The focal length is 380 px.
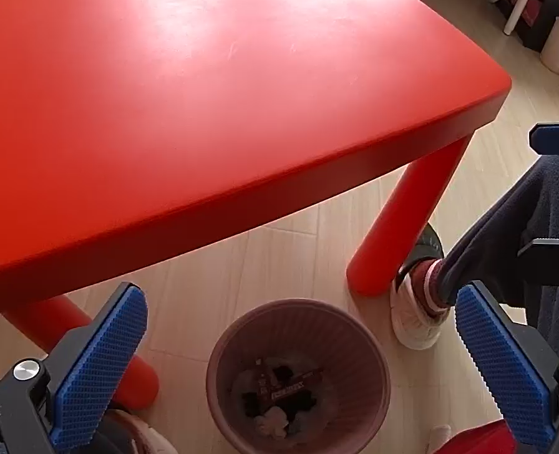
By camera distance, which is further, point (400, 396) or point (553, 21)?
point (553, 21)

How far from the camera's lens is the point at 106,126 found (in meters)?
0.225

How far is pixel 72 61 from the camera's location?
0.260 m

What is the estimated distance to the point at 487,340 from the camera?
0.090 metres

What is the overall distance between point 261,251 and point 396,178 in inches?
14.69

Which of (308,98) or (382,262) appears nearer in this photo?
(308,98)

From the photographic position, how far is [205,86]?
254mm

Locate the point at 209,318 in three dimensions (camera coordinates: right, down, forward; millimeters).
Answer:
(-123, 161, 652)

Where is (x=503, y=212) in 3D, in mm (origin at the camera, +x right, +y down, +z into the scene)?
(234, -10, 353)

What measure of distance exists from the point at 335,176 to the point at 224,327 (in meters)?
0.469

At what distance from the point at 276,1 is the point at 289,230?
0.486 m

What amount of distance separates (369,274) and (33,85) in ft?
1.865

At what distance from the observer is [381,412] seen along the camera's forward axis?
0.398 metres

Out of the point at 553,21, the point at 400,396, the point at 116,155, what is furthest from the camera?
the point at 553,21

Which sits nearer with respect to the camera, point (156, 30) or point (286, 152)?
point (286, 152)

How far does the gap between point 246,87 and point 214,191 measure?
9.4cm

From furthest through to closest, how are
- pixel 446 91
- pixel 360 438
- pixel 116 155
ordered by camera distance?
pixel 360 438
pixel 446 91
pixel 116 155

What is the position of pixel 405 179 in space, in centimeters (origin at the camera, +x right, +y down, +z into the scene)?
(16.3, -5.9, 47.7)

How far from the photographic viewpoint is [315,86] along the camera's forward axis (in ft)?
0.874

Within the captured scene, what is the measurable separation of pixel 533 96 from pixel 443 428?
1271 mm

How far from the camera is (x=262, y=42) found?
29.3cm

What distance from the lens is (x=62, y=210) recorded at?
18.9 cm

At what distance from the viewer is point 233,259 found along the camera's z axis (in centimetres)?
71.8
